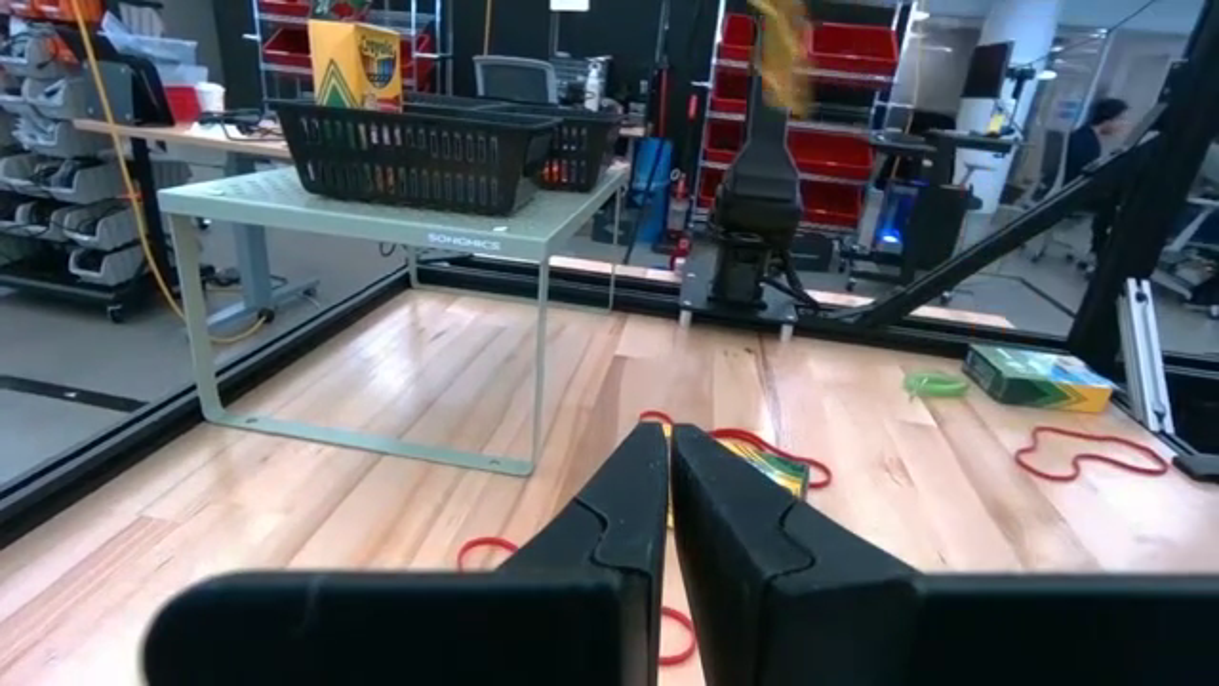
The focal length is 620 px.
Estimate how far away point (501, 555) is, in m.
0.323
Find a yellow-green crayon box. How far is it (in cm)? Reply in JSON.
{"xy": [357, 48], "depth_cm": 34.9}
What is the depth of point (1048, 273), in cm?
358.6
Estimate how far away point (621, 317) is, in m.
0.668
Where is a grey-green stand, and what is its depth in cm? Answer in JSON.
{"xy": [263, 199], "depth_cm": 35.7}
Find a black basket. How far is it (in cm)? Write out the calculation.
Position in the image: (454, 161)
Opposite edges: (409, 204), (415, 109)
Apparent size = √((415 - 409)² + (204 - 109)²) = 95 px
True size ≈ 5.4 cm
Distance = focal length · true size / apparent size = 620 · 5.4 / 95 = 35.2 cm
